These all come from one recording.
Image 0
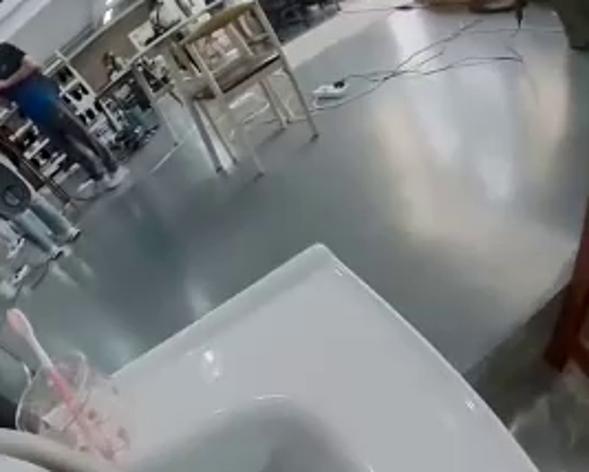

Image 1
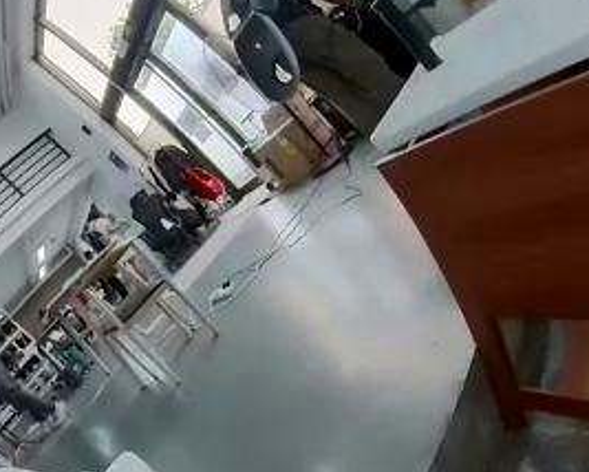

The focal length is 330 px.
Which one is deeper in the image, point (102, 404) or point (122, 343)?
point (102, 404)
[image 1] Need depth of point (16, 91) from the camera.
470 centimetres
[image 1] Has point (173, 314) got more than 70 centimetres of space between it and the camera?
yes
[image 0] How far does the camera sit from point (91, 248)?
198 centimetres
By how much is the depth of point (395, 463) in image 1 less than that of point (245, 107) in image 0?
198 centimetres
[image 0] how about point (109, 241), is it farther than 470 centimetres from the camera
no
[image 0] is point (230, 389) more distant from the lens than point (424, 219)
no
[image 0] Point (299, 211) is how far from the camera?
137 centimetres
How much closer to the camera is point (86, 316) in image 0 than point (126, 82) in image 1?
303 centimetres
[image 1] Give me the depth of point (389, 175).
60 centimetres
